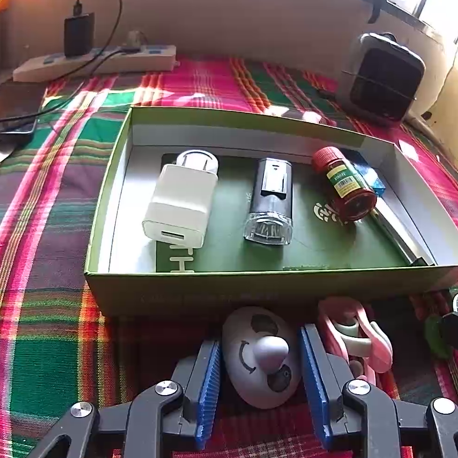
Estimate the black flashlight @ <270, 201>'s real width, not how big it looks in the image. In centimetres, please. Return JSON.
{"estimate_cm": 2.4}

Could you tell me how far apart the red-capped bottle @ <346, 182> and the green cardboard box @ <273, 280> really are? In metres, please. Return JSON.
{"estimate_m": 0.107}

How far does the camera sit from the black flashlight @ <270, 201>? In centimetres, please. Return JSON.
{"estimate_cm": 16.3}

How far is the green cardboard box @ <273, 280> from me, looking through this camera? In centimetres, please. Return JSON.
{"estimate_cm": 11.9}

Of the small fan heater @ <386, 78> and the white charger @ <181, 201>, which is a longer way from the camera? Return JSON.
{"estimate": "small fan heater"}

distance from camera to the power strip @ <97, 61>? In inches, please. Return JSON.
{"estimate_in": 11.0}

